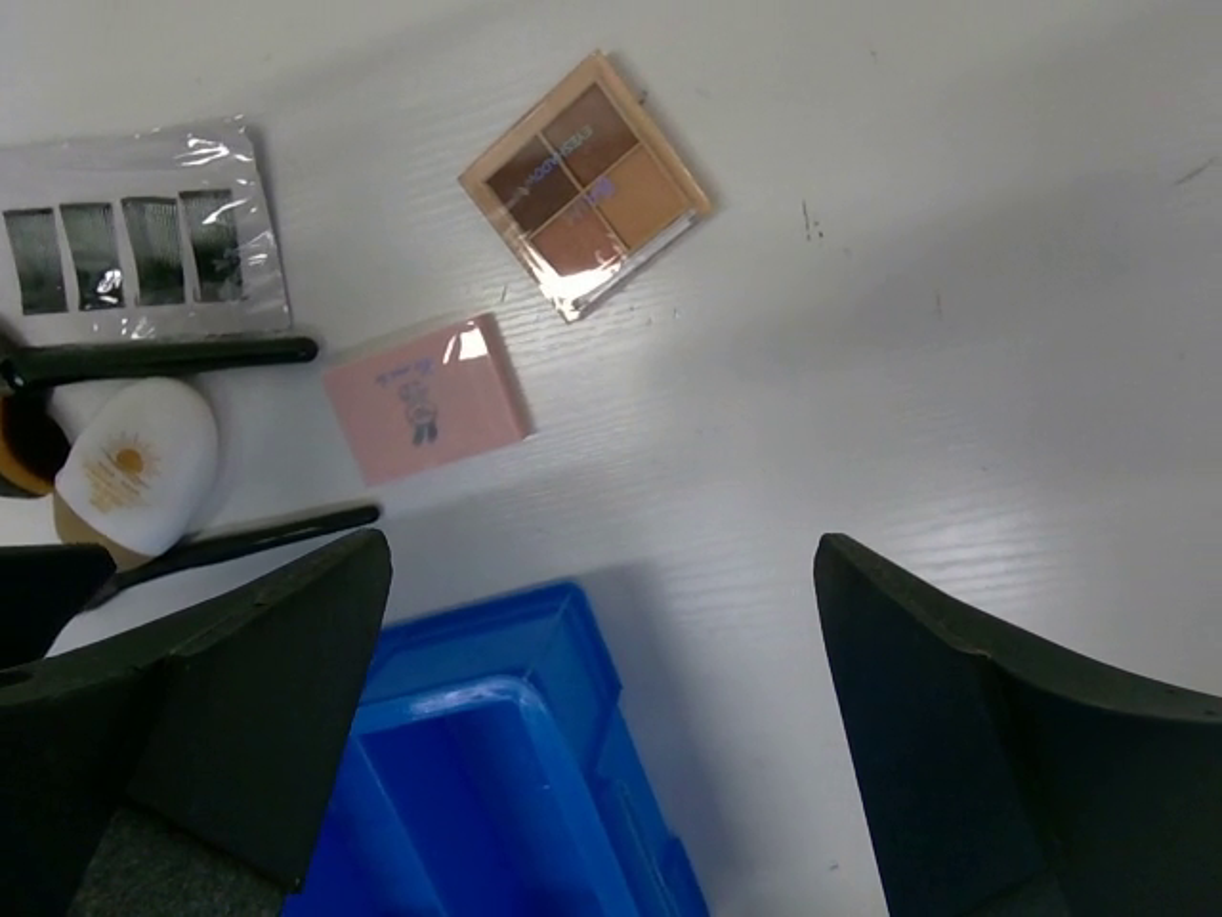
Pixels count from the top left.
please estimate depth for the pink square 299 mm
Edge to edge, how wide is the pink square? 48 mm
How far apart, point to point, are the pink square at x=430, y=402 and the blue tray at x=493, y=797? 190 mm
